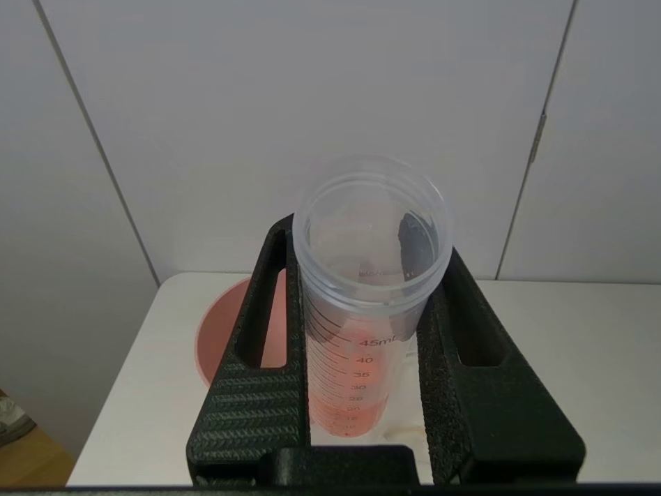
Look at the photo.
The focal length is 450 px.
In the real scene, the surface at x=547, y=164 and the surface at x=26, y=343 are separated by seventy-six centimetres, point to point.
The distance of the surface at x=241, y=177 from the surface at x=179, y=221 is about ten centimetres.
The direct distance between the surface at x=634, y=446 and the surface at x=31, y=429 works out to one hundred thirty-nine centimetres.
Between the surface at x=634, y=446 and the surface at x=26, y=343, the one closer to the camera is the surface at x=634, y=446.
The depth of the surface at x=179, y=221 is forty-eight centimetres.
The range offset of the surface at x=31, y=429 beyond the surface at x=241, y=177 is seventy-six centimetres.
